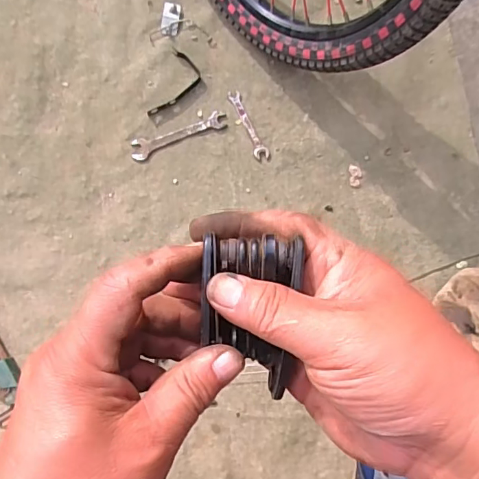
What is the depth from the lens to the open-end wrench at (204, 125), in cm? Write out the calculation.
Opposite edges: (131, 151), (226, 116)
True size across the view ~ 15.3 cm
Size in the image = sqrt((226 - 131)**2 + (151 - 116)**2) = 101 px
Focal length ~ 470 px
Distance from the camera = focal length * true size / size in the image = 470 * 15.3 / 101 = 71.2 cm
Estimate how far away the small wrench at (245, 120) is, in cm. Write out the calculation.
Opposite edges: (230, 91), (265, 161)
True size across the view ~ 11.9 cm
Size in the image = sqrt((265 - 230)**2 + (161 - 91)**2) = 78 px
Distance from the camera = focal length * true size / size in the image = 470 * 11.9 / 78 = 71.7 cm
